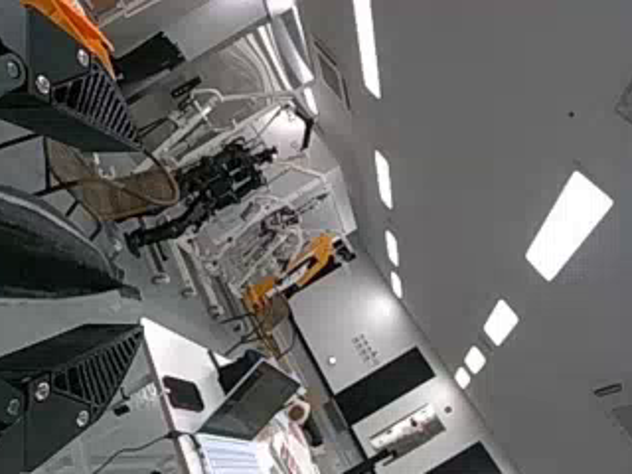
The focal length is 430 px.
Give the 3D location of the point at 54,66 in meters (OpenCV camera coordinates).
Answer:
(-0.082, -0.053, 0.127)

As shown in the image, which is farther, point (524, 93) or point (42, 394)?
point (524, 93)

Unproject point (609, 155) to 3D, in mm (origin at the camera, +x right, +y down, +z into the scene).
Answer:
(1558, -438, 2377)

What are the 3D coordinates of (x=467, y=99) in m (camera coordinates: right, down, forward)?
(1.146, -1.049, 3.341)

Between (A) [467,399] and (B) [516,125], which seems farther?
(A) [467,399]

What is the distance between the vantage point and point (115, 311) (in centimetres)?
257.6

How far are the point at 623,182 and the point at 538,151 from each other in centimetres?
59.3

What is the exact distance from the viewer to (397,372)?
838.8 centimetres

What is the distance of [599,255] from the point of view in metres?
2.924

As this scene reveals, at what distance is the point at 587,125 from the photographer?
240.7 cm

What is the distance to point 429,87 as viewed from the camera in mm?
3759

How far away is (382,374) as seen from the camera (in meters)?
8.360

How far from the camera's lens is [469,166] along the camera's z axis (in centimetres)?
390.0

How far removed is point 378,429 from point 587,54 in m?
7.488

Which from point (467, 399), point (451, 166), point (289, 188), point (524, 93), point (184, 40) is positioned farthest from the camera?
point (467, 399)

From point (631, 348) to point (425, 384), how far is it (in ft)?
18.384

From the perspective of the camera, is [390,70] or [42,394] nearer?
[42,394]

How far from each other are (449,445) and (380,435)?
4.258 ft

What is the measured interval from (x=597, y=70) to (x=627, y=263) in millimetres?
1235

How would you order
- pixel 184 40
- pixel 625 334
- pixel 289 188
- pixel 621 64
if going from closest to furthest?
pixel 621 64 → pixel 625 334 → pixel 184 40 → pixel 289 188

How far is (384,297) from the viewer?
8.726m

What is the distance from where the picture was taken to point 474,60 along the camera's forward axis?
9.832ft

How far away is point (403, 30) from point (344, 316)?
590.8 centimetres
